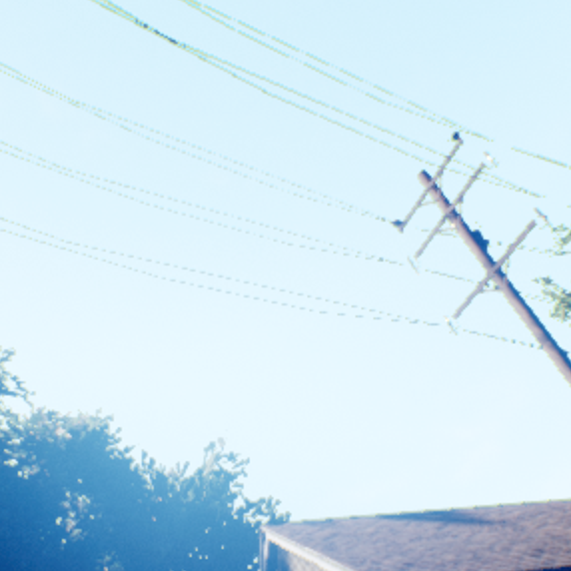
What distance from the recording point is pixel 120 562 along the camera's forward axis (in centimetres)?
3405

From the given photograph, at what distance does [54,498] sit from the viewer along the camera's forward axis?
31.5 metres

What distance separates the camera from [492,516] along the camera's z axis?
18883 mm

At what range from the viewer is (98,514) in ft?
104

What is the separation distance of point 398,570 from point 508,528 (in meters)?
5.73

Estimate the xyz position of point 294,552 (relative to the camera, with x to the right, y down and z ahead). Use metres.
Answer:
(0.20, 7.00, 15.65)

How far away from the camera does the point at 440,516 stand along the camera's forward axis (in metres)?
19.0

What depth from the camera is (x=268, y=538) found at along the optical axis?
17.3 m

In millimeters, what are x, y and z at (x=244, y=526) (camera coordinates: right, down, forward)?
(-2234, 13077, 32276)

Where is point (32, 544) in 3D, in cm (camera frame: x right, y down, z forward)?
(-1259, 1305, 2897)

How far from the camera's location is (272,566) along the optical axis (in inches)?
697

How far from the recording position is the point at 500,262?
11.0 metres

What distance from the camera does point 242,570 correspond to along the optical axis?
109ft
